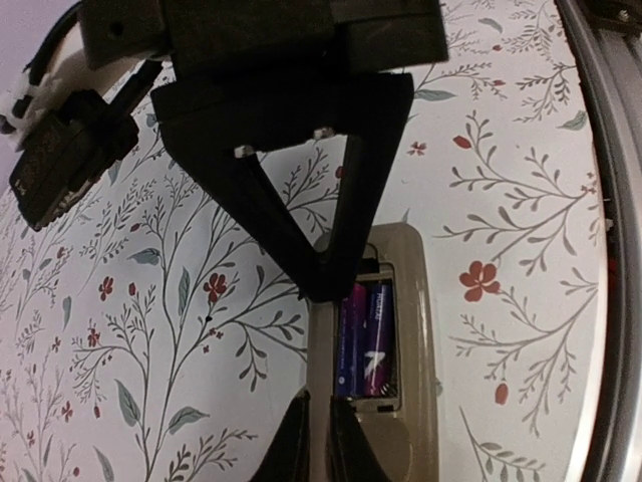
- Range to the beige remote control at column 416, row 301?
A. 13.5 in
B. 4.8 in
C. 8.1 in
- B
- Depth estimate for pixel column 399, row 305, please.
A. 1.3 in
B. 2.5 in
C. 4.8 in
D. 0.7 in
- C
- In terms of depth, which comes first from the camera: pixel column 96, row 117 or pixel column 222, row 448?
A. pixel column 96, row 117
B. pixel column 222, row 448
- A
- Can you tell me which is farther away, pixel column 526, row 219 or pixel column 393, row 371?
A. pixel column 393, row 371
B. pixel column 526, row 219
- B
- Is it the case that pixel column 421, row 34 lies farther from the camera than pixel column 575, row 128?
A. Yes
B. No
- B
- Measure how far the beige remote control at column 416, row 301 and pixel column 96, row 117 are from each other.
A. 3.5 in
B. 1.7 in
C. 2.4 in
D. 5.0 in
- D
